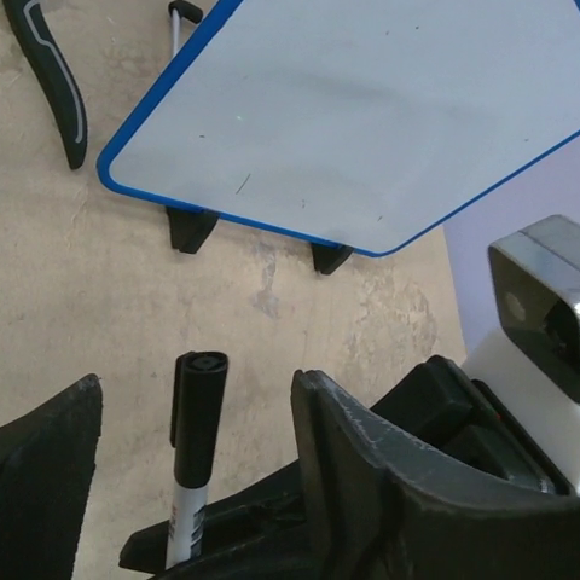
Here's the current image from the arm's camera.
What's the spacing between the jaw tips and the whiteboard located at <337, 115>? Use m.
0.186

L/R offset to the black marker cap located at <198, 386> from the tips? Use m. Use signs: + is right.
-0.001

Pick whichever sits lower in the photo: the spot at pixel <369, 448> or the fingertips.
the spot at pixel <369, 448>

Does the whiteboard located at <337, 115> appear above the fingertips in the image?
yes

